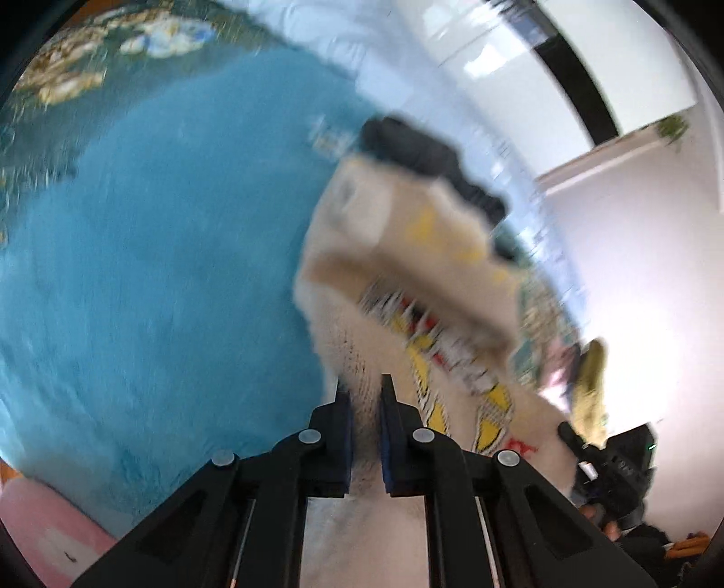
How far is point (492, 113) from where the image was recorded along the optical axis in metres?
1.23

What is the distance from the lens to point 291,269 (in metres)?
0.27

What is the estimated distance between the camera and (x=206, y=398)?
0.19 m

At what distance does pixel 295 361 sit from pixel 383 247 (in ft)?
0.44

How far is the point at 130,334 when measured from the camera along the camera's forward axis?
0.17m

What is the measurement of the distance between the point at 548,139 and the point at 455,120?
1.23 metres

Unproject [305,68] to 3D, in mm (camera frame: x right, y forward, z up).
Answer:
(-104, 384, 454)

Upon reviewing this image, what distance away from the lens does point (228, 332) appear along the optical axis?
0.725 feet

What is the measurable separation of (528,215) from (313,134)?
0.70 metres

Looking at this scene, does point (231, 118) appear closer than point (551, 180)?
Yes

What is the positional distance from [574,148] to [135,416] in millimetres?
2176

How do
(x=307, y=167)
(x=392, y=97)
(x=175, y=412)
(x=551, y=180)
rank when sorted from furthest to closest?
(x=551, y=180), (x=392, y=97), (x=307, y=167), (x=175, y=412)

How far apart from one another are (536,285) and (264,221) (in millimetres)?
739

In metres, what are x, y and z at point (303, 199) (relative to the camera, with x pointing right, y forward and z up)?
(-0.065, 0.307, 0.125)

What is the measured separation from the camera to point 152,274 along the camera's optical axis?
0.19 m

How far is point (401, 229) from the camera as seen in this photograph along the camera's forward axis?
0.27m

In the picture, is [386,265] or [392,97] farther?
[392,97]

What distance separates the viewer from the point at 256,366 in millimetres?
228

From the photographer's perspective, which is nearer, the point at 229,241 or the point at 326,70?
the point at 229,241

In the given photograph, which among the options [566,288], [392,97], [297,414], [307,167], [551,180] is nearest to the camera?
[297,414]

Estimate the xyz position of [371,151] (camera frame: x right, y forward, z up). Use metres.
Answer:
(0.019, 0.401, 0.248)

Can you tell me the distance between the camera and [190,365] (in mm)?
193

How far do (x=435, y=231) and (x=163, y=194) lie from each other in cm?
28.5
